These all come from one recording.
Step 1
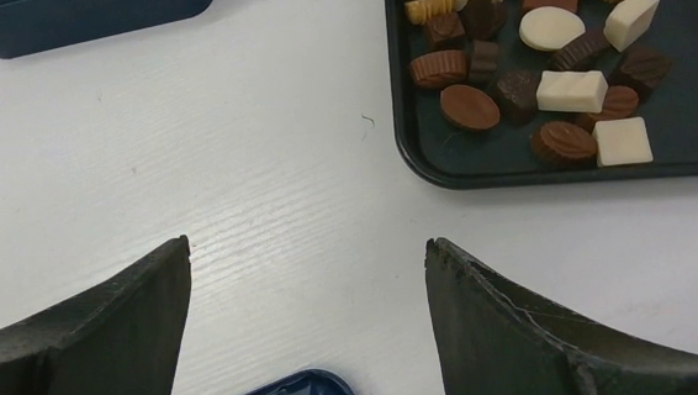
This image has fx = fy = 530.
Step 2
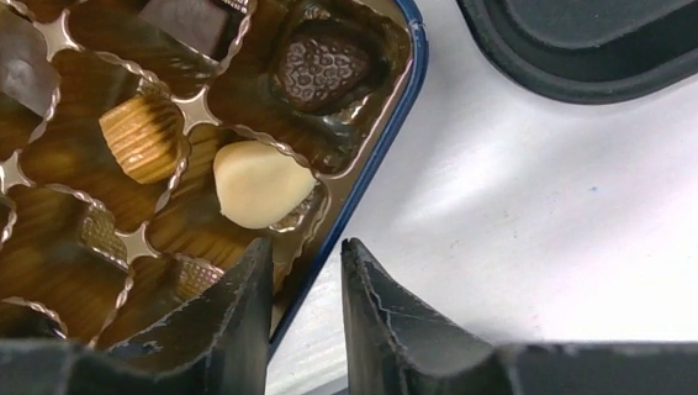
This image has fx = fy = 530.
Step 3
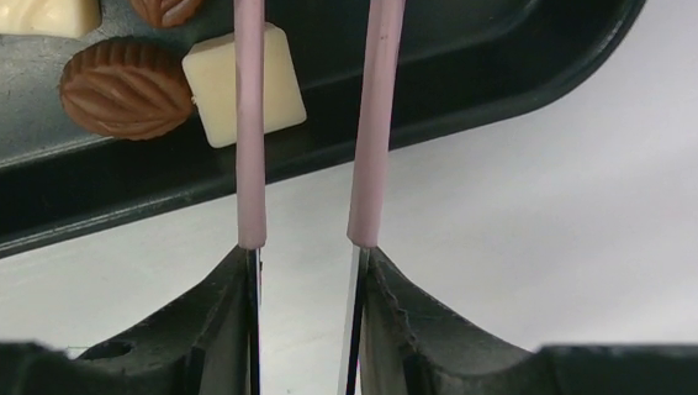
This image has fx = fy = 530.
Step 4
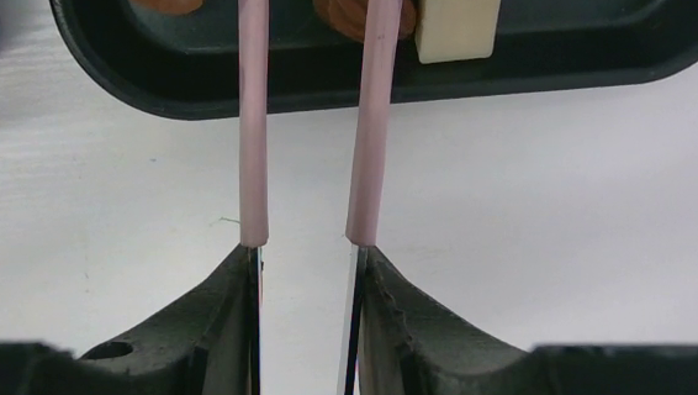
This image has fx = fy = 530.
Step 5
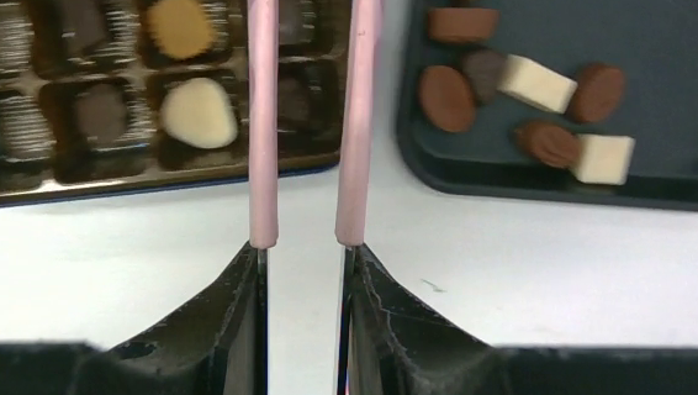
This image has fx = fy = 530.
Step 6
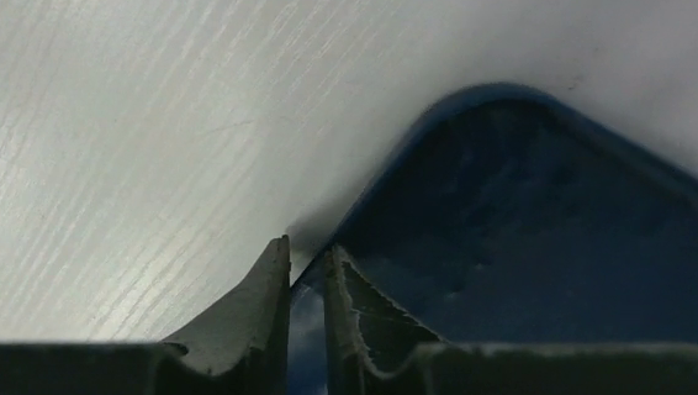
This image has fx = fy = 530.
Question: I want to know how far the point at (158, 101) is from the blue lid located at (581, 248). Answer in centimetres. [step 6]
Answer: Roughly 11.9 cm.

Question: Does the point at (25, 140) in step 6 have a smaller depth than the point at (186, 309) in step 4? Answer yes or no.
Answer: No.

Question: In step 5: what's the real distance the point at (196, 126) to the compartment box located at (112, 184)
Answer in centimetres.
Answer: Roughly 5.0 cm.

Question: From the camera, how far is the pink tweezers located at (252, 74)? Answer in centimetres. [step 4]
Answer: Roughly 11.2 cm.

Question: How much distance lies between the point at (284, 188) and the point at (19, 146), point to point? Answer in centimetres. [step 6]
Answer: Roughly 7.4 cm.

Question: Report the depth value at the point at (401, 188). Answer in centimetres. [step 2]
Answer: Roughly 18.9 cm.

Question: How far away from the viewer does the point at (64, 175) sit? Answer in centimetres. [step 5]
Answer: Roughly 21.7 cm.

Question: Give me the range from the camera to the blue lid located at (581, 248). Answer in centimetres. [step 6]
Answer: Roughly 14.8 cm.

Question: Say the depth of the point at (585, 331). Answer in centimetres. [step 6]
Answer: Roughly 16.3 cm.

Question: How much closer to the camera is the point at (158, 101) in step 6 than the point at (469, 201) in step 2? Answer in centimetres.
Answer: 5.5 cm.

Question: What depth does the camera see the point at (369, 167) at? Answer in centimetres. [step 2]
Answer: Roughly 13.4 cm.

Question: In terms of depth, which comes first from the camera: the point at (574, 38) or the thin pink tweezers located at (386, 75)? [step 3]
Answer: The thin pink tweezers located at (386, 75).

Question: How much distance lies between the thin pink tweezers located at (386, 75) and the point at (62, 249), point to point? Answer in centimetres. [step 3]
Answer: Roughly 12.2 cm.

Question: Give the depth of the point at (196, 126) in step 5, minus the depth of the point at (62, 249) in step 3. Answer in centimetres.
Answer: 8.0 cm.

